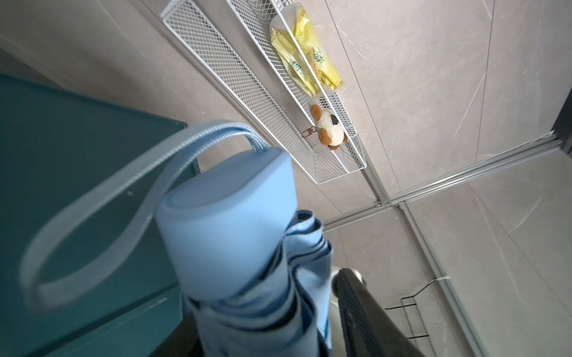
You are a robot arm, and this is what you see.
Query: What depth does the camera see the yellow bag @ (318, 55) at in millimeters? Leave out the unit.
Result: 296
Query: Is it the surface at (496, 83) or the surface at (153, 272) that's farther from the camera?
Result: surface at (496, 83)
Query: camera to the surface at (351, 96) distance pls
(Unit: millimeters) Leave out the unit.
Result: 476
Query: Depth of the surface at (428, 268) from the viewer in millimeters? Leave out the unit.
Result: 680
